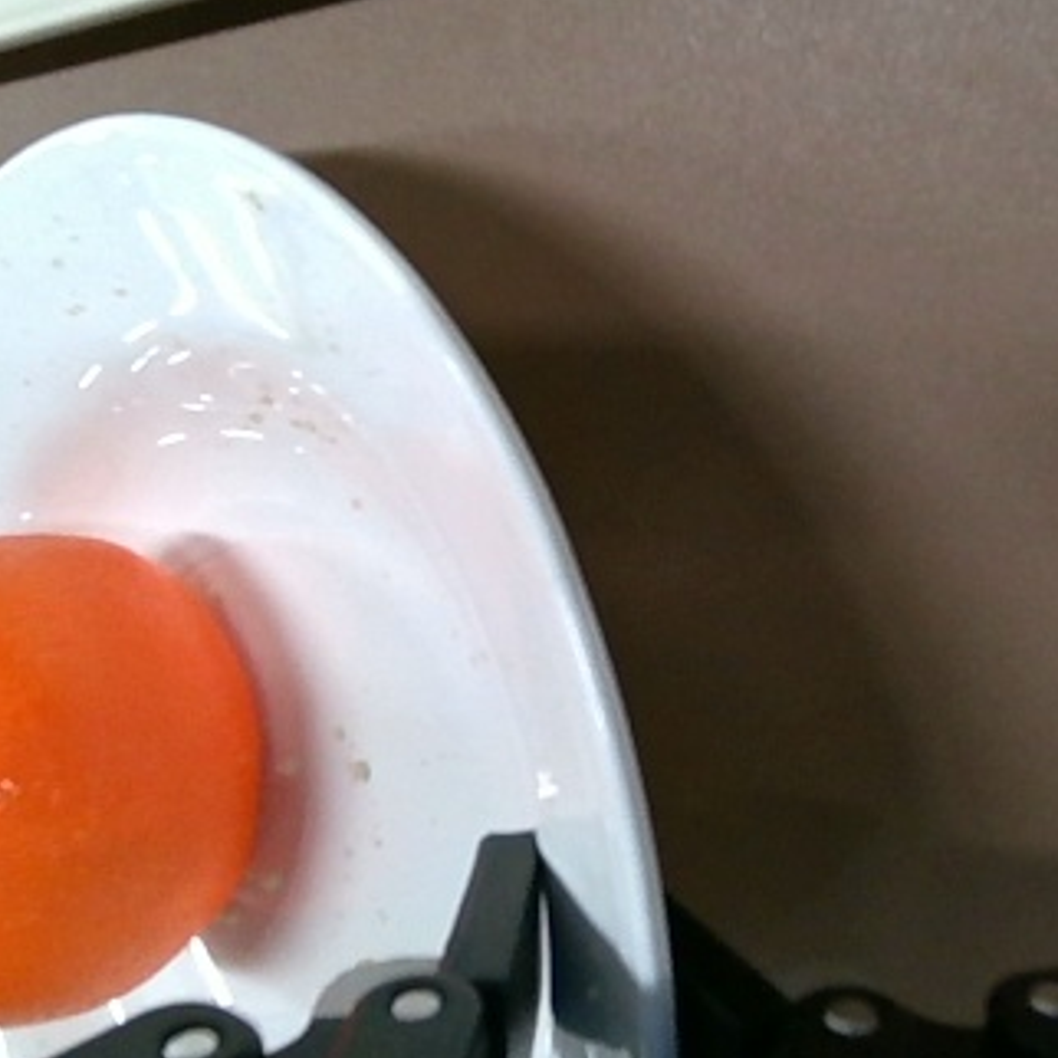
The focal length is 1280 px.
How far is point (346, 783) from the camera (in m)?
0.196
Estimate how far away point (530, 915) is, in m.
0.144
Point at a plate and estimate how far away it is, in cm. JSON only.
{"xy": [156, 349], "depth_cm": 18.2}
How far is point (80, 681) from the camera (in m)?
0.174
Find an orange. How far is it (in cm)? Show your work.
Location: (24, 727)
Endpoints: (23, 537), (23, 1020)
Apparent size = 1020 - 537 = 483 px
Physical size ≈ 6.7 cm
Distance = focal length × physical size / apparent size = 1280 × 6.7 / 483 = 17.8 cm
